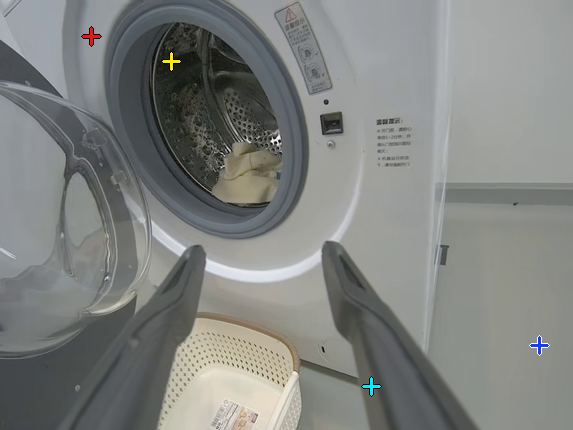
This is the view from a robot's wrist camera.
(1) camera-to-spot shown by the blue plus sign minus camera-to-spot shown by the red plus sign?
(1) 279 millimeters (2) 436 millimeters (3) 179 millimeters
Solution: 3
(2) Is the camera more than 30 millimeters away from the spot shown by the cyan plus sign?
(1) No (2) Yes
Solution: 2
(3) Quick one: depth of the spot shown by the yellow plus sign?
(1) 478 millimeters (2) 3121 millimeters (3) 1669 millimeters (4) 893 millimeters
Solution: 1
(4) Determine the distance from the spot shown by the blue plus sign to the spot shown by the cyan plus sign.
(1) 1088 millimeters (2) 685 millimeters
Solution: 2
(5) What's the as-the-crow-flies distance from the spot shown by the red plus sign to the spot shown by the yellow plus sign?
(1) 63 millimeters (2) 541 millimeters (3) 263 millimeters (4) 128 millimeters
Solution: 4
